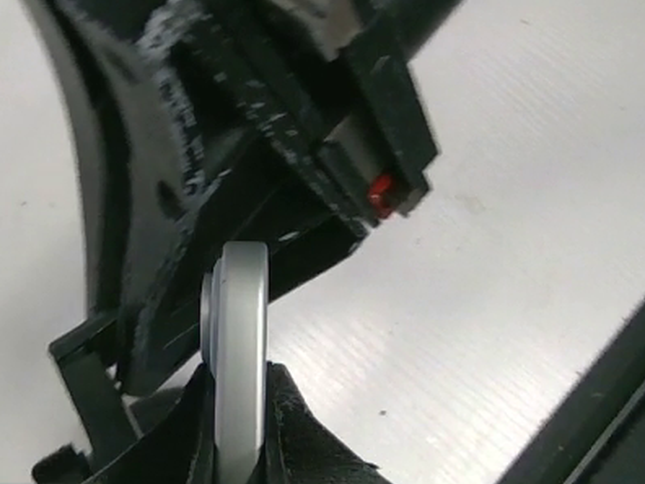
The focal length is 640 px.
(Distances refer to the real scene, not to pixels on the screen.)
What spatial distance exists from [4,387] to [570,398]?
13.07 inches

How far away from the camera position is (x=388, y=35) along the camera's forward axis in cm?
10.8

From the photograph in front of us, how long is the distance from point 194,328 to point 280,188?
46 millimetres

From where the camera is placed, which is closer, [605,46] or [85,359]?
[85,359]

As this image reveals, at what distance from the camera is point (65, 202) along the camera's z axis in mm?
376

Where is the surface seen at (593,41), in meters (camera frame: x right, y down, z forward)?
(0.174, -0.128, 0.448)

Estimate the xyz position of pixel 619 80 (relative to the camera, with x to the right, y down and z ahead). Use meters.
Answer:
(0.189, -0.102, 0.443)

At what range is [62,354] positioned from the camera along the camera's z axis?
0.493ft

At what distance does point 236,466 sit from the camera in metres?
0.091

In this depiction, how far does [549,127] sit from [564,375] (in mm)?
155

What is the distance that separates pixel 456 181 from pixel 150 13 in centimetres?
34.1

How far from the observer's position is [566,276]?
40.5 cm

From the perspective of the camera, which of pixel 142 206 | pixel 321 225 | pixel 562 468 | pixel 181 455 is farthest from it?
pixel 562 468

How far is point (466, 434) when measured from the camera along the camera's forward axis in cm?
37.2

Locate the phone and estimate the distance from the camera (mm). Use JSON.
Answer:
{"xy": [240, 312], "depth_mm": 100}

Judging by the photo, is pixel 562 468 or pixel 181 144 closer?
pixel 181 144

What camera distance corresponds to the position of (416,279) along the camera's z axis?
39.2 cm

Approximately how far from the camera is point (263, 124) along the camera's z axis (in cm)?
10.9
